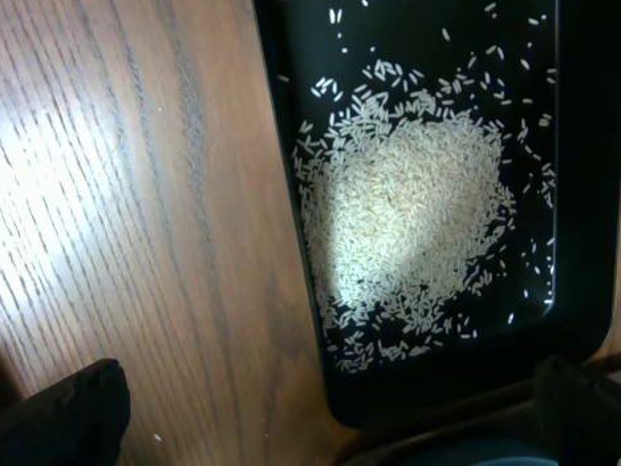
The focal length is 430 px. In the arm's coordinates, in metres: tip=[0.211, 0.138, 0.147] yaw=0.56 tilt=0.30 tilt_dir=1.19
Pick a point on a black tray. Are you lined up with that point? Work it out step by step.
Black tray: at (380, 394)
Where the gripper would land: (259, 211)
Error right in the image ≈ 0.073 m
Error up in the image ≈ -0.124 m
Image right, in the arm's axes = (cos(yaw), sin(yaw)) = (cos(0.56), sin(0.56)) = (0.847, 0.531)
Image up, in the arm's axes = (-sin(yaw), cos(yaw)) = (-0.531, 0.847)
Move = error right * image right + error up * image up = 0.073 * (0.847, 0.531) + (-0.124) * (-0.531, 0.847) = (0.128, -0.066) m
New position = tip + move = (0.211, 0.138) + (0.128, -0.066) = (0.339, 0.072) m
Length of the move = sqrt(0.128^2 + (-0.066)^2) = 0.144 m
Lined up (within 0.02 m)? 0.144 >= 0.02, so no
